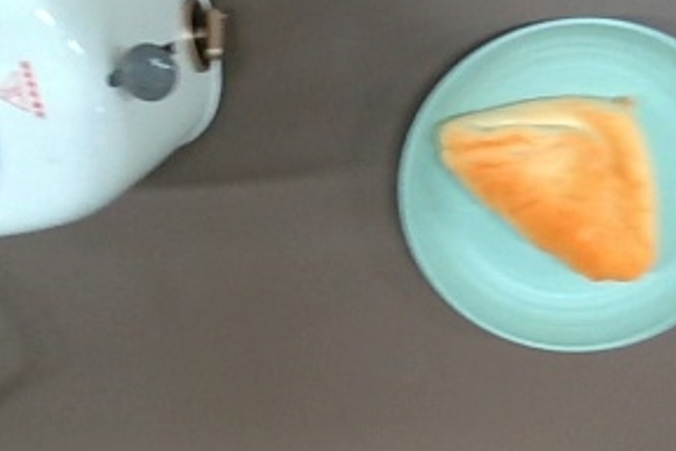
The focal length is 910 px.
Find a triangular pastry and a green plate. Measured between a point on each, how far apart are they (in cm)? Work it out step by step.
Triangular pastry: at (559, 165), depth ≈ 48.5 cm
Green plate: at (487, 271), depth ≈ 55.1 cm
Gap in the image plane ≈ 6.8 cm
Depth gap = 55.1 - 48.5 = 6.6 cm
Distance = √(gap in the image plane² + depth gap²) = √(6.8² + 6.6²) = 9.5 cm
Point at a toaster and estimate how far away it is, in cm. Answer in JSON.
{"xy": [73, 76], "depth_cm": 37.0}
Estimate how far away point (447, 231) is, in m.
0.54
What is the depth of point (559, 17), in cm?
49.6
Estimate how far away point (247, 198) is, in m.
0.56
